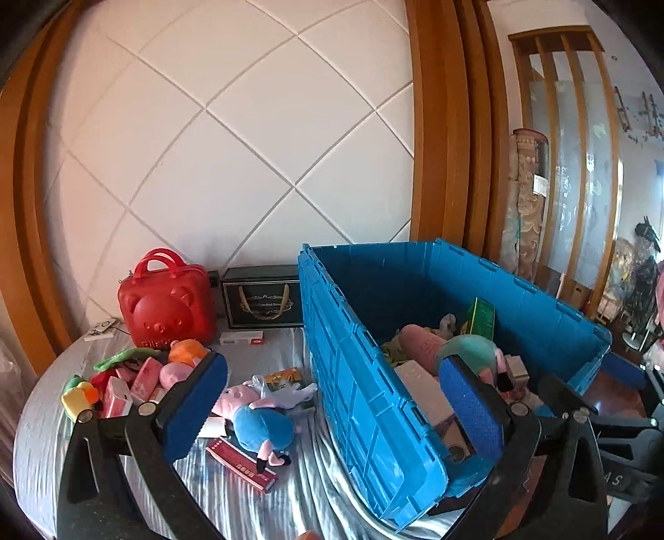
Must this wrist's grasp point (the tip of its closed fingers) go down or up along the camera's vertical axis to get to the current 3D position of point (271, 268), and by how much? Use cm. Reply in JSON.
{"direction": "up", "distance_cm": 7.9}

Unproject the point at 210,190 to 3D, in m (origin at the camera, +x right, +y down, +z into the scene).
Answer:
(-0.385, -0.290, 0.714)

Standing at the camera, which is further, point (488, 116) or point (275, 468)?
point (488, 116)

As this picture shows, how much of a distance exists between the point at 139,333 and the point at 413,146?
1.131 meters

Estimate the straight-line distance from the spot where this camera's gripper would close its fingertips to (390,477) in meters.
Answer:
0.151

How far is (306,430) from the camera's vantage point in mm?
440

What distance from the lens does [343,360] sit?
27.3cm

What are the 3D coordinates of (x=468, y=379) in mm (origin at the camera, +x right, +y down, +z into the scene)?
(58, 41, 90)

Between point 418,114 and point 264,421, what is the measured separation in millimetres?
986

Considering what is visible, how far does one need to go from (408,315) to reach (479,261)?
0.286m

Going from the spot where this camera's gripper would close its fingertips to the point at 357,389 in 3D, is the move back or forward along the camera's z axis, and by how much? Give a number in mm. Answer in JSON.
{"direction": "forward", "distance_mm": 104}

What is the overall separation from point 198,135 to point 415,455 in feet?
2.947

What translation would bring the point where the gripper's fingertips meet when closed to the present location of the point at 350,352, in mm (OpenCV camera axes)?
(22, 42, 138)

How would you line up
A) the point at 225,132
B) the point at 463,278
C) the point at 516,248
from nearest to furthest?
the point at 463,278 < the point at 225,132 < the point at 516,248

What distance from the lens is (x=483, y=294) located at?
19.98 inches

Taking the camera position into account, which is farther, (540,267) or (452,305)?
(540,267)

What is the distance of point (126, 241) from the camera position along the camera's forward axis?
0.669 meters

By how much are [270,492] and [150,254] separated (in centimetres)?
65.1

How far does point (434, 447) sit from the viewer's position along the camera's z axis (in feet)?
0.446

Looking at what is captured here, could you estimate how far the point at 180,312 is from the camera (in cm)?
60.1

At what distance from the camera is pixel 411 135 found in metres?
0.824

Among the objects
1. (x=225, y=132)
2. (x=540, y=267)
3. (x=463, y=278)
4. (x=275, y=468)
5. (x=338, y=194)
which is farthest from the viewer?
(x=540, y=267)

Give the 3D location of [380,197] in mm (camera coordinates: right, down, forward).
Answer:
(183, -311, 891)

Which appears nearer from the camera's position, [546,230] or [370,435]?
[370,435]

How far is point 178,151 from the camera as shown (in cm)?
62.7

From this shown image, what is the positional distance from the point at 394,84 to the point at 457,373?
1.016 metres

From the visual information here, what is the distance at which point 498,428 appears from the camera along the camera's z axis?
0.060 m
